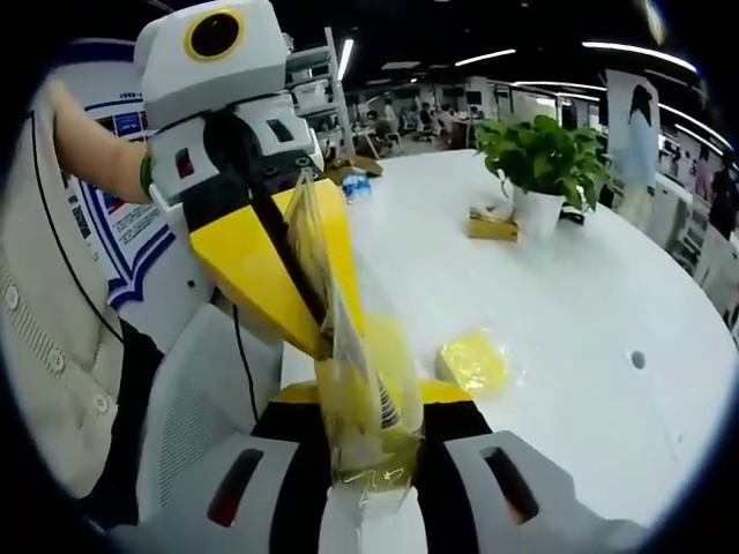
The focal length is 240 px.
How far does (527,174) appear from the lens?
46.0 centimetres

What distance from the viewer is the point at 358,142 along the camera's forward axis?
4.547m

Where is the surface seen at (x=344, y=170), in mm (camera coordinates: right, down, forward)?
(-135, -526, 1162)

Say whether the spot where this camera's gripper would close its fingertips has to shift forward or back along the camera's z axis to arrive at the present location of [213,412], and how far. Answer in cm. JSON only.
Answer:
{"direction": "forward", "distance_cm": 11.5}

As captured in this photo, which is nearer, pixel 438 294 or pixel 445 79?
pixel 438 294

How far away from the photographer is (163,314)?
1239 millimetres

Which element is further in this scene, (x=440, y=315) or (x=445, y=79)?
(x=445, y=79)

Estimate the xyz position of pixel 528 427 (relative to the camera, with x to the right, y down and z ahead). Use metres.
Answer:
(0.205, 0.201, 0.221)

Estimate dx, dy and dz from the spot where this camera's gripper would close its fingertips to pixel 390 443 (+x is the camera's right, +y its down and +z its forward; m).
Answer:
(-0.005, -0.004, -0.067)

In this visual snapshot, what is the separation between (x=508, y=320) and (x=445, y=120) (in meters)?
5.651

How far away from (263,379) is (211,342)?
0.107 m

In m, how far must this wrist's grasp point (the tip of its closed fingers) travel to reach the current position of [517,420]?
0.252

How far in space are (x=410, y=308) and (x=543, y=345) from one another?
25.0cm

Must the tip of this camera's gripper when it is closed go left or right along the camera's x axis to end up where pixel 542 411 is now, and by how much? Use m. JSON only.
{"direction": "right", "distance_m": 0.221}

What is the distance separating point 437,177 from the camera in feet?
3.502

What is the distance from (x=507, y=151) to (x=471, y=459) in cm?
62.2

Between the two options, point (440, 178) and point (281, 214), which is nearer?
point (281, 214)

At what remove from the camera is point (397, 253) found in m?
0.595

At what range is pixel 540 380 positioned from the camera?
26.8 centimetres

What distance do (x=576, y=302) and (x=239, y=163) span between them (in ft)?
1.780

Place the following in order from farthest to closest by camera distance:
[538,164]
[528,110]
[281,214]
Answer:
1. [528,110]
2. [538,164]
3. [281,214]

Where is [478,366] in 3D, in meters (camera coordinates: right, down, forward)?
(0.139, 0.121, 0.278)

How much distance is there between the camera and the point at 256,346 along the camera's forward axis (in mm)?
363

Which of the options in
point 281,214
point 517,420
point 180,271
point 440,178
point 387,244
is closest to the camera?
point 281,214

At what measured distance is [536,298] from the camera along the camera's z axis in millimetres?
390

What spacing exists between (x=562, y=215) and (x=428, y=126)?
5.305 m

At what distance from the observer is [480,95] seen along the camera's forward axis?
393.8cm
